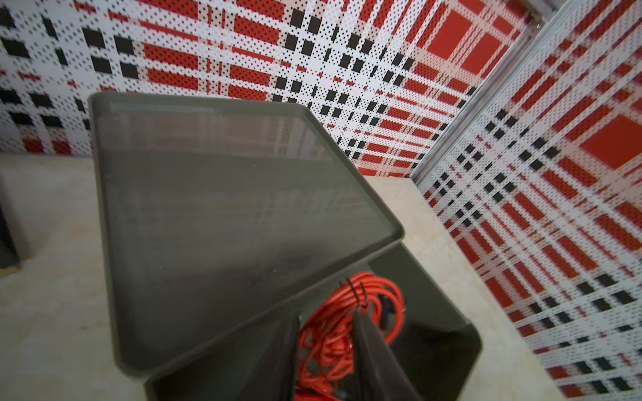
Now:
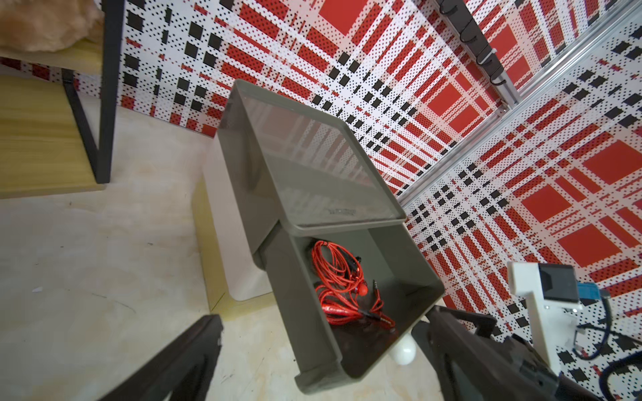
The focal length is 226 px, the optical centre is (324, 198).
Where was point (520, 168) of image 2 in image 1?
[571, 102]
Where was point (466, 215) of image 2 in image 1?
[503, 177]
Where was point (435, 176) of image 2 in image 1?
[455, 136]
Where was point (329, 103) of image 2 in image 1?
[298, 83]
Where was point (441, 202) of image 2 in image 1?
[468, 166]
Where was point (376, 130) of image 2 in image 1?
[366, 100]
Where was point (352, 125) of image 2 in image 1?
[336, 102]
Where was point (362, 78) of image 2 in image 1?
[330, 38]
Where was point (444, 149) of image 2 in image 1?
[461, 101]
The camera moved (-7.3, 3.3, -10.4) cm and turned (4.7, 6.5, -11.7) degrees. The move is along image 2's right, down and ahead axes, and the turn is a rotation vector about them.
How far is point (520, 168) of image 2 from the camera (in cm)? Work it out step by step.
Same point in image 1: (571, 102)
Lens distortion: small
With the camera's turn undone = (571, 102) rotated by (-4.7, -6.5, 11.7) degrees = (527, 174)
Parallax in x = 527 − 520 = 7 px, too small to triangulate
Depth by eye ≈ 62.9 cm
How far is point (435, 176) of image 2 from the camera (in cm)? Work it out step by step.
Same point in image 1: (455, 136)
Lens distortion: small
With the camera's turn undone = (455, 136) rotated by (-4.7, -6.5, 11.7) degrees = (428, 182)
Parallax in x = 428 − 435 = -7 px, too small to triangulate
Depth by eye ≈ 80.4 cm
